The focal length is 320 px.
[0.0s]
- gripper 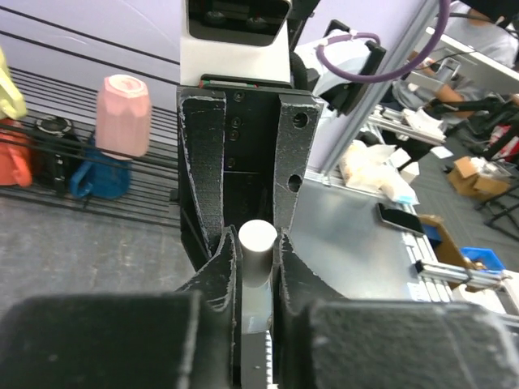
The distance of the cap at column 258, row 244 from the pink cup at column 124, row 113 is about 16.3 in.
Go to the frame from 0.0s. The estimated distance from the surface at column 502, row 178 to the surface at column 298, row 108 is 136.9 in.
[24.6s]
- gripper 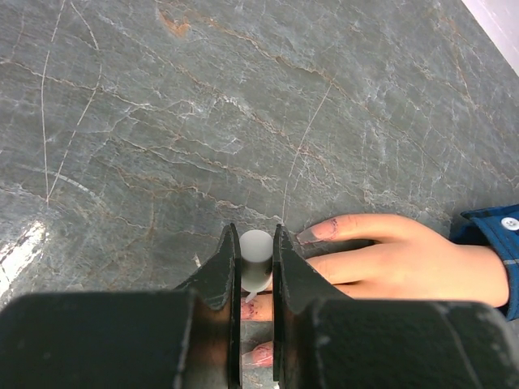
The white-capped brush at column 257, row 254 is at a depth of 4.9 in.
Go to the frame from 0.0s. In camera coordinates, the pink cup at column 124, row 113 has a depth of 18.0 in.
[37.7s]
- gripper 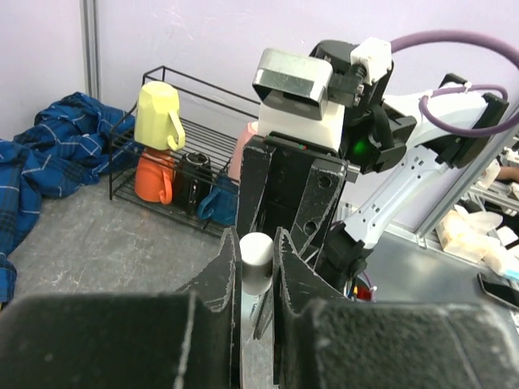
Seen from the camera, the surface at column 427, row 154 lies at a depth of 20.2 in.
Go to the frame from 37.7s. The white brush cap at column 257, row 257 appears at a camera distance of 4.1 in.
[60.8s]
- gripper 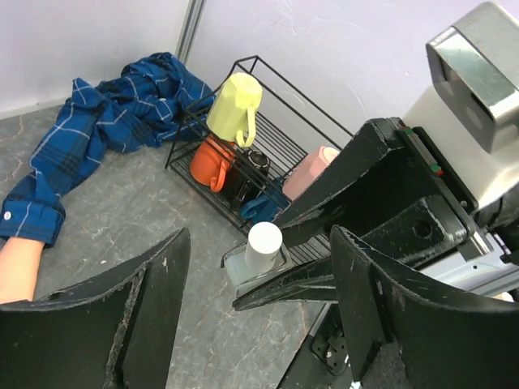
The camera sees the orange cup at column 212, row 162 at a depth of 25.5 in.
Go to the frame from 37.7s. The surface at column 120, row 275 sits 21.8 in from the camera.
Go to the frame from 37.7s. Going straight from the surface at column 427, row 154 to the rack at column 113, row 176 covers 25.4 in.
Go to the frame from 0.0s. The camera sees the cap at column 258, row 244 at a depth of 4.7 in.
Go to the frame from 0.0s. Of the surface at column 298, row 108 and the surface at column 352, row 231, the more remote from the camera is the surface at column 352, row 231.
